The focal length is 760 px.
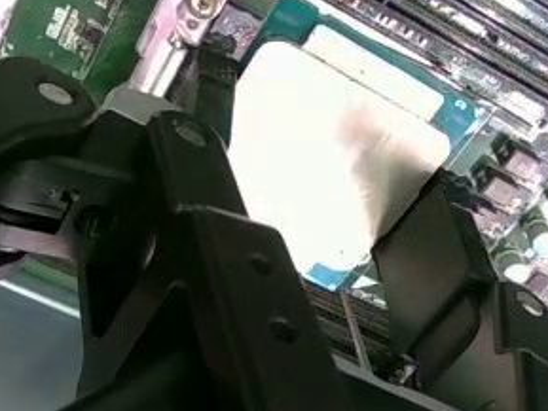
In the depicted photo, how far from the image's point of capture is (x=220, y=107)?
4.95 inches

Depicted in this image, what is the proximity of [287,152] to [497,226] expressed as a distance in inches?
4.63

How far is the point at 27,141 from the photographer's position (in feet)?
0.31

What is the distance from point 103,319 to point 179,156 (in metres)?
0.03

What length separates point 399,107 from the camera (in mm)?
141

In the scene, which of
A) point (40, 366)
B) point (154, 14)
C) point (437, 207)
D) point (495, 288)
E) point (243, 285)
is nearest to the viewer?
point (243, 285)

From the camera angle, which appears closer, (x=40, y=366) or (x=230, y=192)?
(x=230, y=192)

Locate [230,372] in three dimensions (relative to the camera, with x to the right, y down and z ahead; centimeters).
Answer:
(-0.4, 1.6, 7.2)

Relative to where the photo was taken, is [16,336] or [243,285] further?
[16,336]

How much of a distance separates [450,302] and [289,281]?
5.2 centimetres

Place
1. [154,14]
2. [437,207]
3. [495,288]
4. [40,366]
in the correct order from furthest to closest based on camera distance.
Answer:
[40,366], [154,14], [437,207], [495,288]

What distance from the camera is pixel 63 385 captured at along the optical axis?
229mm

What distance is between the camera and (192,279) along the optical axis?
8.3cm

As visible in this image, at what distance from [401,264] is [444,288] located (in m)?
0.02

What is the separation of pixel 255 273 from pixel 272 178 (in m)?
0.07

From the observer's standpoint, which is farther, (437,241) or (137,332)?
(437,241)

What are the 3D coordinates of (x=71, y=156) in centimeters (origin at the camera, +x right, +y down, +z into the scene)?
(-2.8, -0.7, 10.2)

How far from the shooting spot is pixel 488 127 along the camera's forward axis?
0.22m

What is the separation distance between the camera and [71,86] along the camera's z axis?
0.11m

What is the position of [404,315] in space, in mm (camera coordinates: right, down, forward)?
(24, 20, 140)

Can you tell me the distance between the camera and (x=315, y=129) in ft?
0.47

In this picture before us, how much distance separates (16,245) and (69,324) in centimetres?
15.3

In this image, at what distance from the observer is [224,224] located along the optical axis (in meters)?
0.09
